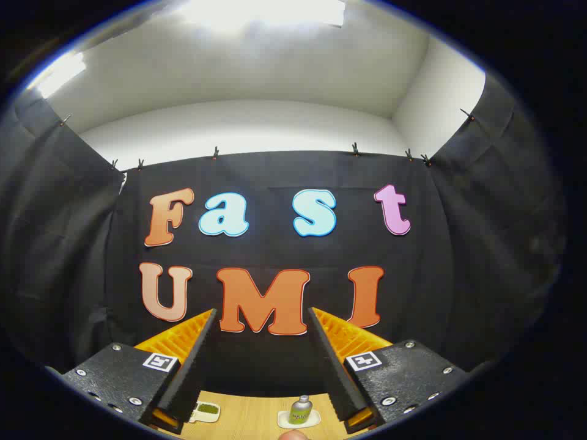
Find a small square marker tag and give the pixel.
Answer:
[160,362]

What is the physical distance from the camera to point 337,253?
78.4 cm

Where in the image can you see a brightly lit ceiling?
(260, 16)

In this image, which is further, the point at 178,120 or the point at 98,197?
the point at 178,120

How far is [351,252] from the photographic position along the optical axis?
789 millimetres

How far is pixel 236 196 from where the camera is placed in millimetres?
879

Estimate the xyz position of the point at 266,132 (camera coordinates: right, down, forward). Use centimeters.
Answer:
(-23.6, -98.0, 176.4)

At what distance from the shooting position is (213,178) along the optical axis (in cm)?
92.2

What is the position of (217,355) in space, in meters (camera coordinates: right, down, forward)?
(-0.278, 0.622, 0.580)

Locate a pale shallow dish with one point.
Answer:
(313, 419)

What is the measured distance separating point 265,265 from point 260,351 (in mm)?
406

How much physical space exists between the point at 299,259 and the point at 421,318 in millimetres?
680

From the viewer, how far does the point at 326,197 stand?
894 millimetres

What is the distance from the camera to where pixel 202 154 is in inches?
41.91

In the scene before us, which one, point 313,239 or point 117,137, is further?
point 117,137

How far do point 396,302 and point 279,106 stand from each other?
7.808 feet

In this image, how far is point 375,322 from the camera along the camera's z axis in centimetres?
67.2

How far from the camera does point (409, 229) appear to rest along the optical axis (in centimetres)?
84.4

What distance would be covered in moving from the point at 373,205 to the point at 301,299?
0.570 m

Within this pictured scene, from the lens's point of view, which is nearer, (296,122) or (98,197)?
(98,197)
